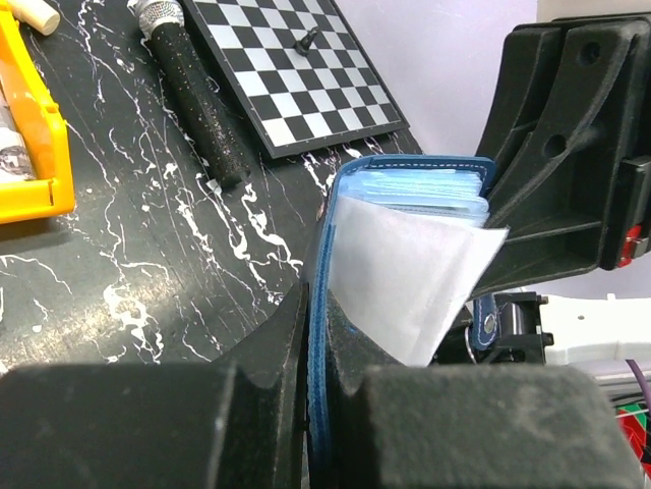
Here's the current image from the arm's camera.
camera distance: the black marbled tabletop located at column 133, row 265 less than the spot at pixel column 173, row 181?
yes
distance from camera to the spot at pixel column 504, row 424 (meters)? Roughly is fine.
about 0.03 meters
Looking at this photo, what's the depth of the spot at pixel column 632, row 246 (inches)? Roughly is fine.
about 7 inches
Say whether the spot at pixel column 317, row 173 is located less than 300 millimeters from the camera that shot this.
no
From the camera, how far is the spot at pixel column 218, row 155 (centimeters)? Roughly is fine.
about 42 centimeters
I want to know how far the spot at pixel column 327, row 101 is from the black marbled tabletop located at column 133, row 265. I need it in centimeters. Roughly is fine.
about 36 centimeters
